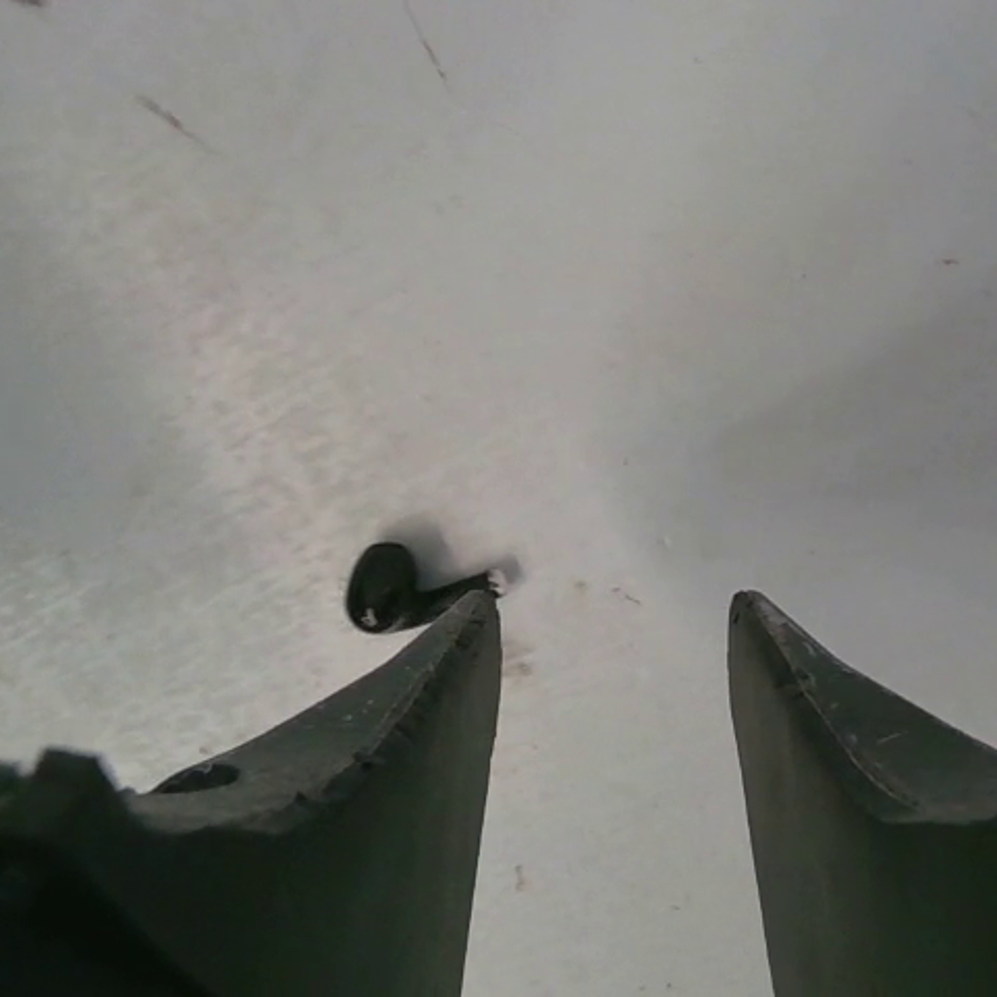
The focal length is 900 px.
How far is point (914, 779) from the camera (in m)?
0.07
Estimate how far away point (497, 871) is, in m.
0.21
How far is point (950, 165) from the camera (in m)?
0.15
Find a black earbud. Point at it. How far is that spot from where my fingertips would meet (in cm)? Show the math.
Where the fingertips would meet: pixel (609, 607), depth ≈ 14.9 cm
Black earbud: pixel (389, 607), depth ≈ 18.1 cm
Ahead = object depth − fingertip depth = 18.1 − 14.9 = 3.2 cm
Right of the fingertips ≈ -4.5 cm
Down from the fingertips ≈ 0.4 cm
Total distance = √(ahead² + right² + down²) = √(3.2² + (-4.5)² + 0.4²) = 5.5 cm
